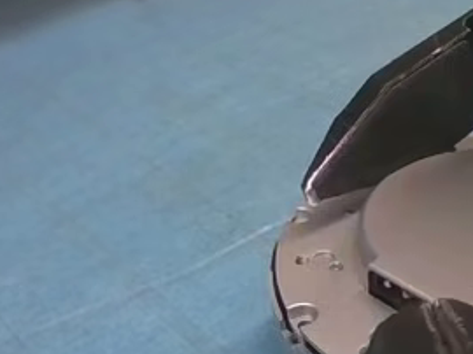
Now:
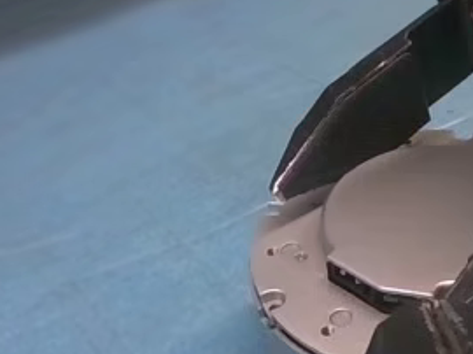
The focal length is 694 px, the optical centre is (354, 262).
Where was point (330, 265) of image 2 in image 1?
moved
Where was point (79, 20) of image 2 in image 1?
[12, 25]
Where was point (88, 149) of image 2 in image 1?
[29, 174]
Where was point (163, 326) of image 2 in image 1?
out of view
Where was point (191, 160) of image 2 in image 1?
[154, 185]
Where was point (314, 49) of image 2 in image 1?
[284, 58]
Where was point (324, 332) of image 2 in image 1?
out of view
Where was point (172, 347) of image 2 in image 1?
out of view
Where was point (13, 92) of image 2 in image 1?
out of view
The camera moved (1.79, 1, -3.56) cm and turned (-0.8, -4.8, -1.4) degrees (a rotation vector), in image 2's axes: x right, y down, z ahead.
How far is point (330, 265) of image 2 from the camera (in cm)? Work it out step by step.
Match in image 1: it moved, so can't triangulate
Depth ≈ 16.3 cm
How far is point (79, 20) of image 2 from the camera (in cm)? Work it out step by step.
Match in image 1: (12, 25)
Lens distortion: small
With the camera's turn undone = (12, 25) rotated by (0.8, 4.8, 1.4) degrees = (86, 16)
Parallax in x = 86 − 79 = 7 px, too small to triangulate
Depth ≈ 44.0 cm
